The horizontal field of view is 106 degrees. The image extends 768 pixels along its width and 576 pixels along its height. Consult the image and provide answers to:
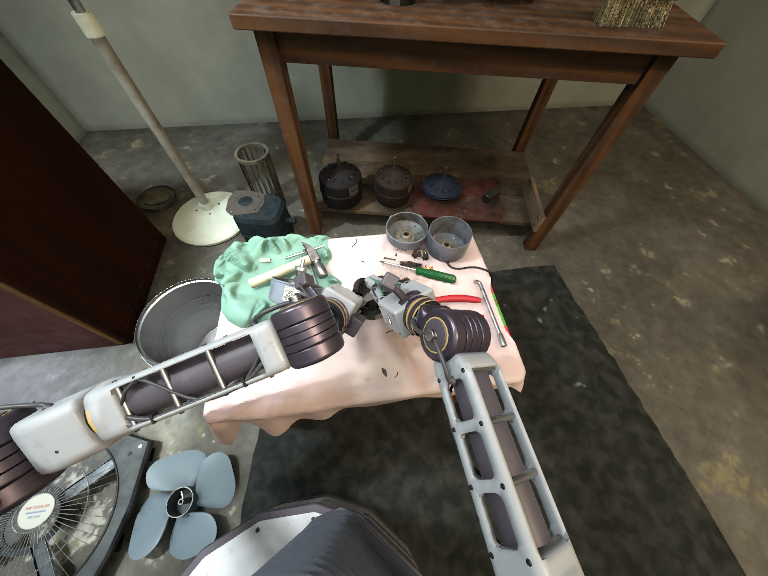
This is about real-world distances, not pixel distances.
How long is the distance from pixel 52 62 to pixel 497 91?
2.402 metres

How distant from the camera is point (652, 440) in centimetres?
92.5

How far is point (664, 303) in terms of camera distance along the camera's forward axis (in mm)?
1196

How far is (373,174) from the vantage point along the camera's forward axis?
1.393 meters

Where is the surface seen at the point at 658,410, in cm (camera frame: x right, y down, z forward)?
(92.2, 41.2, 97.6)

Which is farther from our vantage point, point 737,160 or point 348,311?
point 737,160

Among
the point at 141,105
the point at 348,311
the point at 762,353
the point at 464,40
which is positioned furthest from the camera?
the point at 762,353

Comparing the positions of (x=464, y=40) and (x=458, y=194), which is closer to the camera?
(x=464, y=40)

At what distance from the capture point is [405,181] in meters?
1.177

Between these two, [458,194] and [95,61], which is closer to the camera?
[458,194]

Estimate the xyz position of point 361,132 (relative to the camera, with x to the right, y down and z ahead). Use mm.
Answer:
(-138, -954, 1782)

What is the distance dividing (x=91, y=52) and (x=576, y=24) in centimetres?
210.2

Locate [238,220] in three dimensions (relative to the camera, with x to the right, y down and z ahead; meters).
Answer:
(-0.577, -0.268, 1.153)

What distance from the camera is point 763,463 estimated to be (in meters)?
0.902

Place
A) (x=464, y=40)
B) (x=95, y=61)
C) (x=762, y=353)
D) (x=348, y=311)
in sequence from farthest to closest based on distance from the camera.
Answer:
(x=95, y=61), (x=762, y=353), (x=464, y=40), (x=348, y=311)

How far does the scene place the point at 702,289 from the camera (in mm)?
1236

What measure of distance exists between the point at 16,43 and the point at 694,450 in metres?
3.208

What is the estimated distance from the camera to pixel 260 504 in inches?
32.14

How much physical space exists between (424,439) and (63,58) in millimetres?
2402

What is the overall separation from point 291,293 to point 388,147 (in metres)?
1.231

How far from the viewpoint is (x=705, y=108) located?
168.6 cm

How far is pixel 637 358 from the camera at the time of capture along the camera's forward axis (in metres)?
1.070

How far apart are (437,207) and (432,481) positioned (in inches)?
39.99
